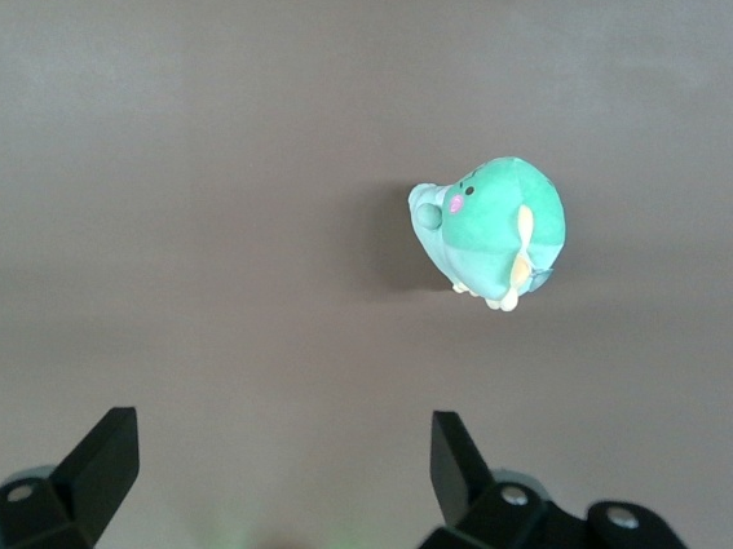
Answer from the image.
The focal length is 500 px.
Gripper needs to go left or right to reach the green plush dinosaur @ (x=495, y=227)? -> right
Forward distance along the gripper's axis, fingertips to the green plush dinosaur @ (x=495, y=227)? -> 0.252 metres
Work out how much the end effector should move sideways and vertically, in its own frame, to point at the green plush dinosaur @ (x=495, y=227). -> right: 0.156 metres, then up: 0.041 metres
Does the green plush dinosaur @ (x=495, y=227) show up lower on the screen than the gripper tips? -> no
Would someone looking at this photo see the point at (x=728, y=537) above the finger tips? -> no
